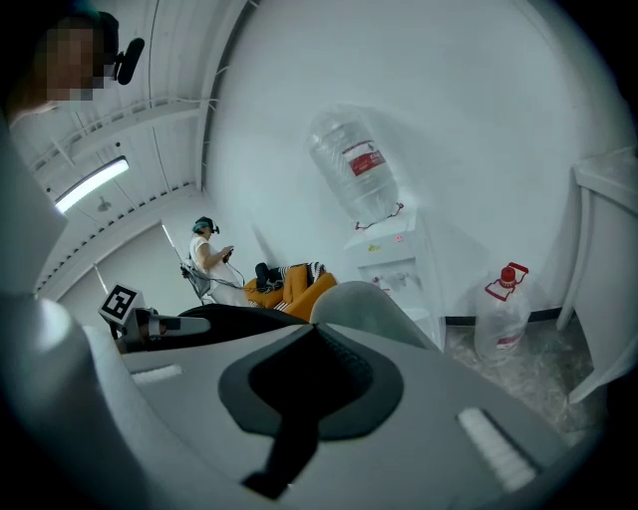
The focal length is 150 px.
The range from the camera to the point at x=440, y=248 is 2.0 feet.
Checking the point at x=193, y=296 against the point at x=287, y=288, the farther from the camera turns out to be the point at x=193, y=296.
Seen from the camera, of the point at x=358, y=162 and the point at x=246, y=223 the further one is the point at x=246, y=223.
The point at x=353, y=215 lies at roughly 2.0 feet from the camera.
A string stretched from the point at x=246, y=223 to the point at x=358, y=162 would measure 5.8 feet.
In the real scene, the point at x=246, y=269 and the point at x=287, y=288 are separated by 5.5 feet, point to point.
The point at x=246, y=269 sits 9.0 feet from the camera.
